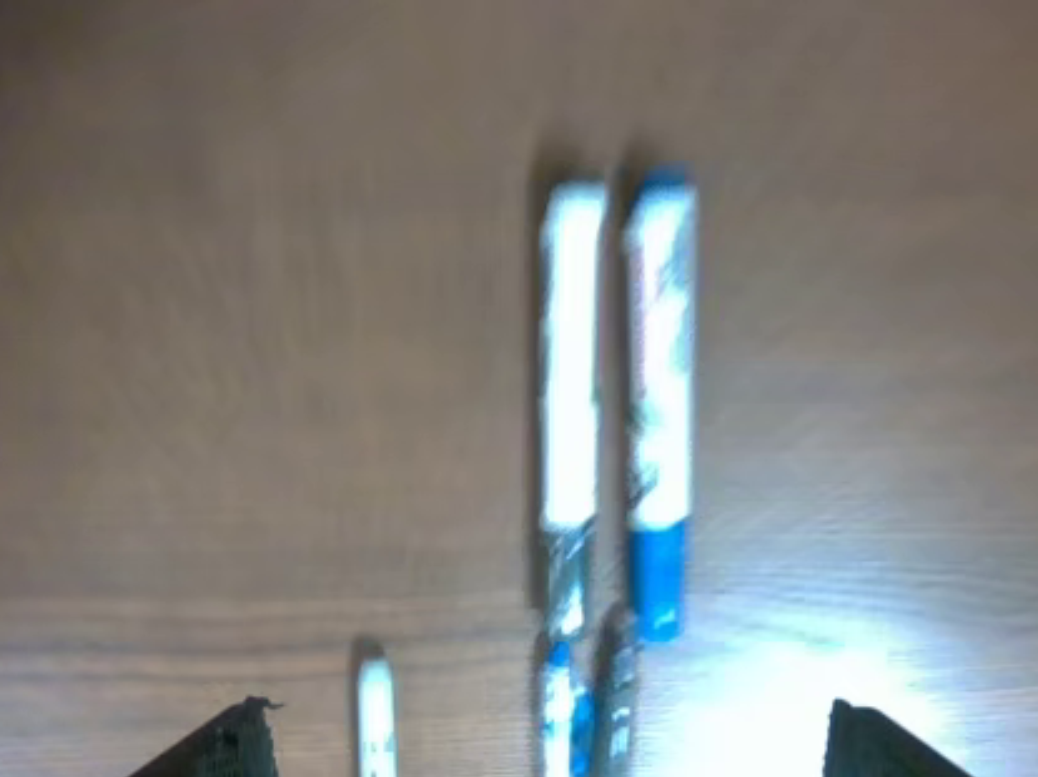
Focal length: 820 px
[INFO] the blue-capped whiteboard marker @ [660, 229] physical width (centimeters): 1.8
